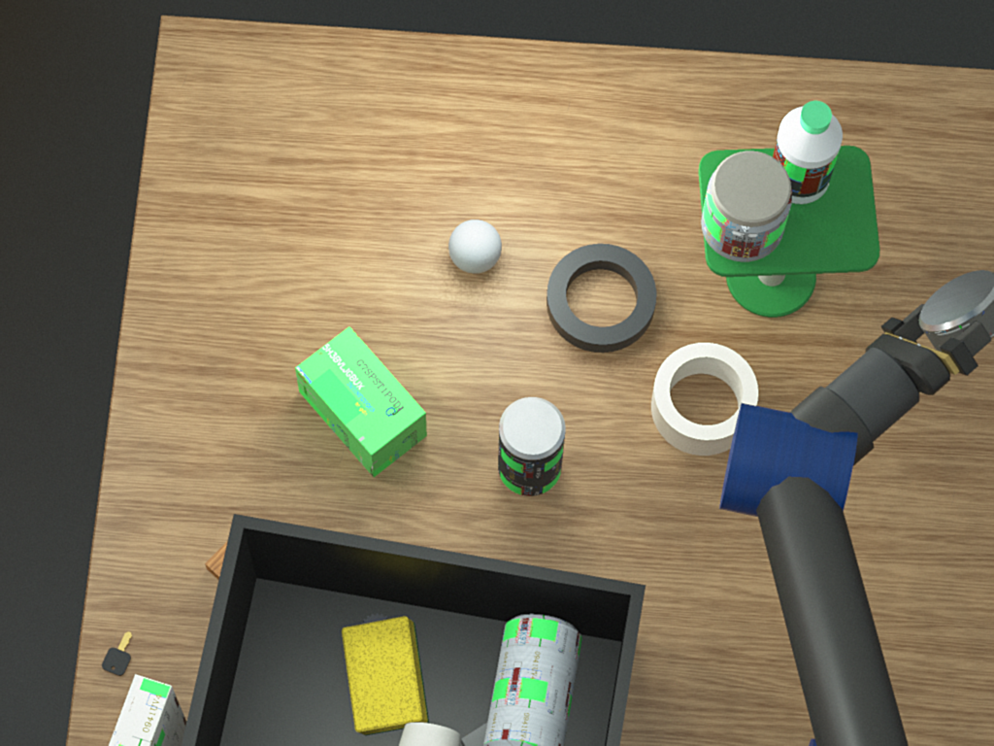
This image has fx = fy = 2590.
<question>Give me the range from the camera to the box at <361, 401>.
[A] 502 centimeters
[B] 263 centimeters</question>
<answer>B</answer>
<question>Which is at a greater distance from the camera, the spot at <852, 26> or the sponge at <384, 675>?
[A] the sponge at <384, 675>
[B] the spot at <852, 26></question>
<answer>B</answer>
<question>Find the depth of the bottle at <809, 150>.
[A] 386 centimeters
[B] 251 centimeters
[C] 594 centimeters
[D] 913 centimeters</question>
<answer>B</answer>
<question>Please determine how far apart the sponge at <384, 675> and the spot at <638, 63> are.
[A] 356 centimeters
[B] 76 centimeters
[C] 35 centimeters
[D] 164 centimeters</question>
<answer>B</answer>
<question>How far does the spot at <443, 700> lie from the point of view of this shot?
[A] 152 centimeters
[B] 259 centimeters</question>
<answer>B</answer>
